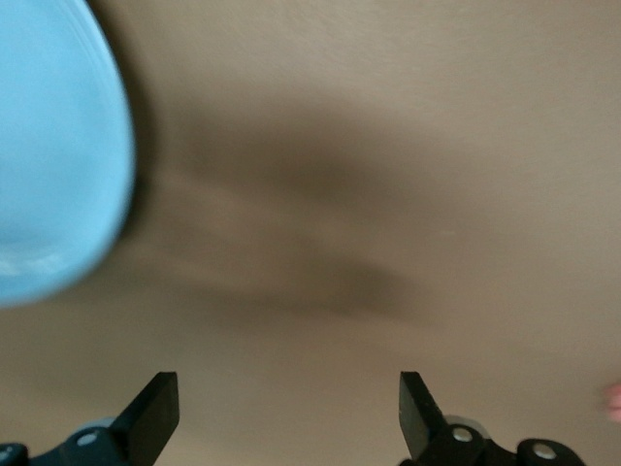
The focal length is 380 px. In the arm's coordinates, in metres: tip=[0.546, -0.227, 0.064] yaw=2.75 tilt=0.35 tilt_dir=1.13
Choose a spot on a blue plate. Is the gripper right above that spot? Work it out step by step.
Blue plate: at (49, 147)
Going straight down, the gripper lands at: (297, 290)
Gap right in the picture ≈ -0.123 m
Gap up in the picture ≈ 0.090 m
Picture right, in the arm's axes = (cos(yaw), sin(yaw)) = (cos(2.75), sin(2.75)) = (-0.924, 0.382)
Picture up, in the arm's axes = (-sin(yaw), cos(yaw)) = (-0.382, -0.924)
Move = gap right · picture right + gap up · picture up = -0.123 · (-0.924, 0.382) + 0.090 · (-0.382, -0.924) = (0.079, -0.130) m
Target = tip + move = (0.546, -0.227) + (0.079, -0.130) = (0.625, -0.357) m
Length of the move = √(0.079² + (-0.130)²) = 0.152 m
Lined up (within 0.02 m)? 0.152 ≥ 0.02, so no
